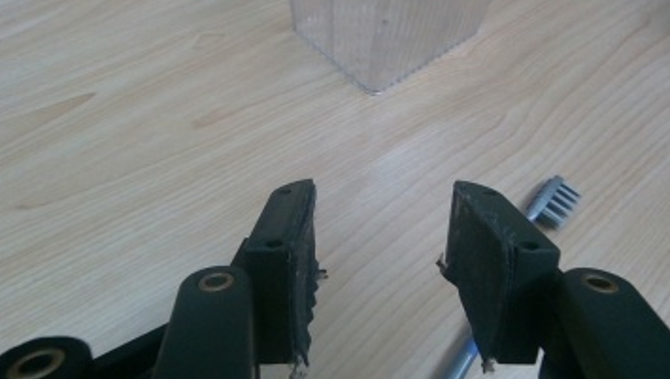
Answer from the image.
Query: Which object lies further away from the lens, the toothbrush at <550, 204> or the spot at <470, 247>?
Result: The toothbrush at <550, 204>.
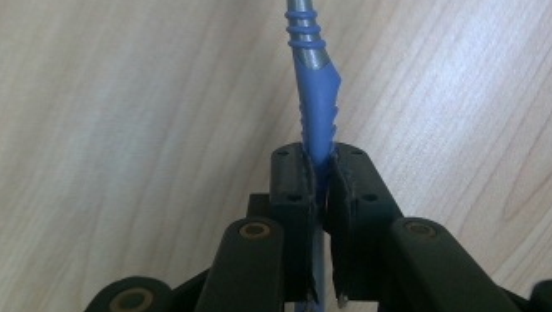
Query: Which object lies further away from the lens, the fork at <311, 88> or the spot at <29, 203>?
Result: The spot at <29, 203>.
